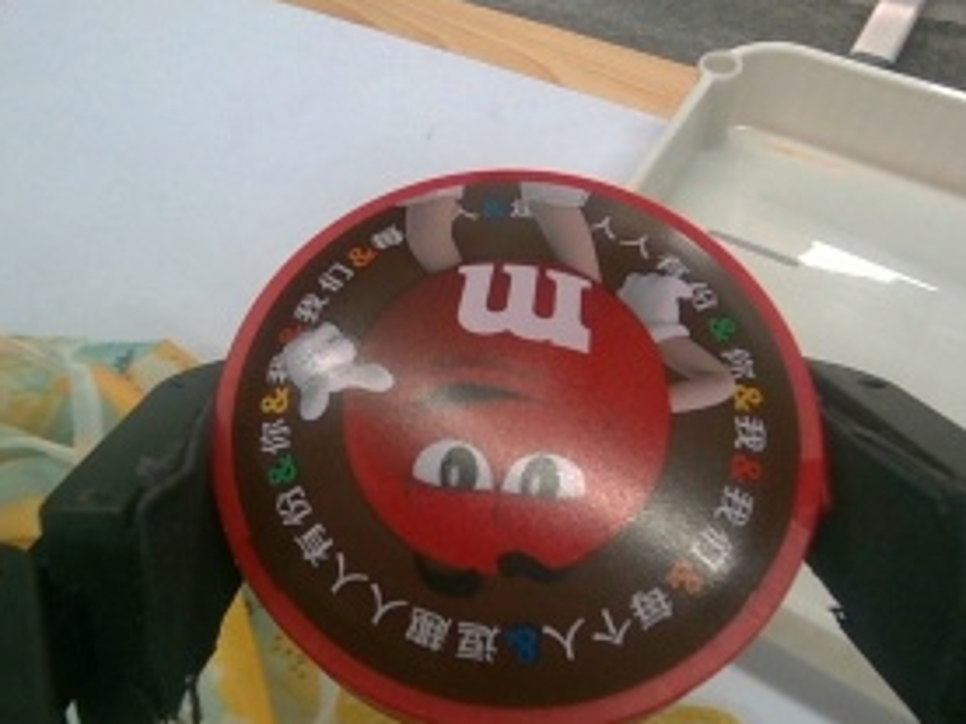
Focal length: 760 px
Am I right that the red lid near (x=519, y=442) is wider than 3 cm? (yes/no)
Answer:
yes
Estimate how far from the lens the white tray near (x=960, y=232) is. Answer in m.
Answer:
0.281
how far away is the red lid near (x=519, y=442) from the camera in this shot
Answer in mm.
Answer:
81
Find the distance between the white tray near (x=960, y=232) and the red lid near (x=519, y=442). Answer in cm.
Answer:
27.6
